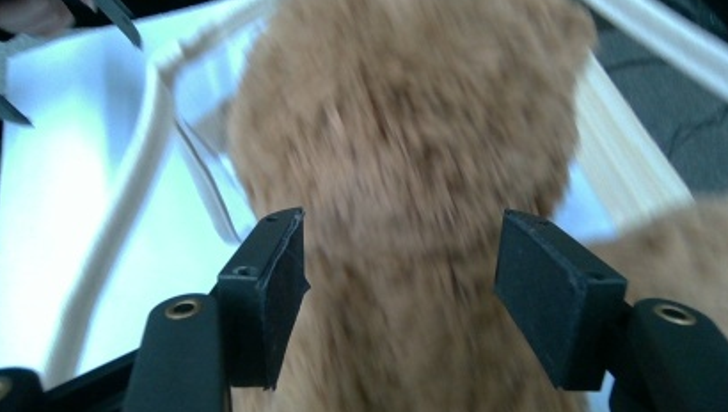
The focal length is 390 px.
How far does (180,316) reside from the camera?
2.48 inches

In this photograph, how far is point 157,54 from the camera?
0.409 m

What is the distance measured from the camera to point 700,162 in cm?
109.5

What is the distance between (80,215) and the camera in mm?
342

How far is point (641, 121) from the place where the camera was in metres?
1.158

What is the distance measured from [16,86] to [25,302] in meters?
0.241

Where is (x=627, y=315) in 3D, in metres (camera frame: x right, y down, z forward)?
(0.047, 0.020, 0.069)

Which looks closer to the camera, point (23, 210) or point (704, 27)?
point (23, 210)

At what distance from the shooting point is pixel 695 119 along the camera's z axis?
1.149m

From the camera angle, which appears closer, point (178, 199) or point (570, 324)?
point (570, 324)

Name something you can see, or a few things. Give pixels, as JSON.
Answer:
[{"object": "brown fur", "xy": [405, 173]}]

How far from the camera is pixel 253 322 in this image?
69mm

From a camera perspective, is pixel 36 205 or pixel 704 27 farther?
pixel 704 27

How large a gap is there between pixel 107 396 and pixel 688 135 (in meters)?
1.480

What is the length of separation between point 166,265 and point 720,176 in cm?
139.3

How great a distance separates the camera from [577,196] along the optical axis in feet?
1.048

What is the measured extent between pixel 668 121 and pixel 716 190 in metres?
0.239

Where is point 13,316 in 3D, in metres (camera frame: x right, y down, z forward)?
(-0.283, 0.090, 0.310)
